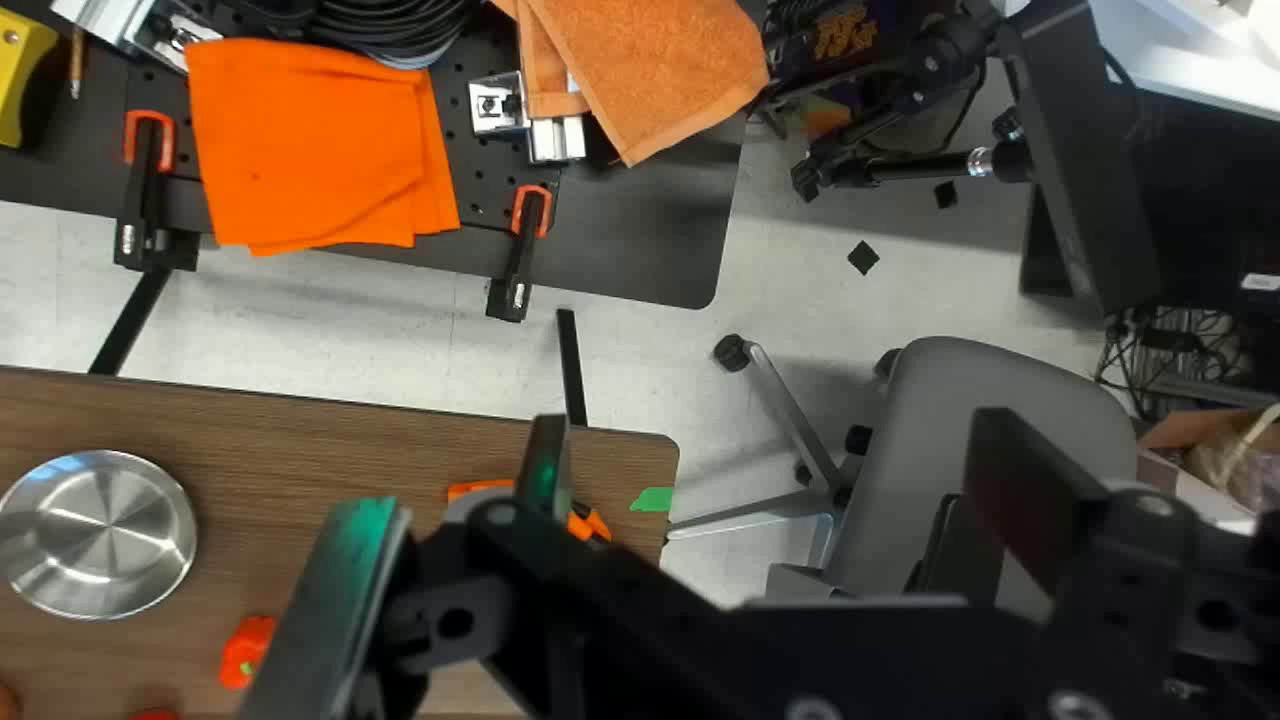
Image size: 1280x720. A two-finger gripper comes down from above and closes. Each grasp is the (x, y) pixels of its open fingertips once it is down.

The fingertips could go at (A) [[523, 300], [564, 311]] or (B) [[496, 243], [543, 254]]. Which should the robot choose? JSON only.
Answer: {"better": "B", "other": "finger_hits_object"}

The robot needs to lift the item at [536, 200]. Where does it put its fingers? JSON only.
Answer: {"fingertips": [[499, 245], [541, 258]]}

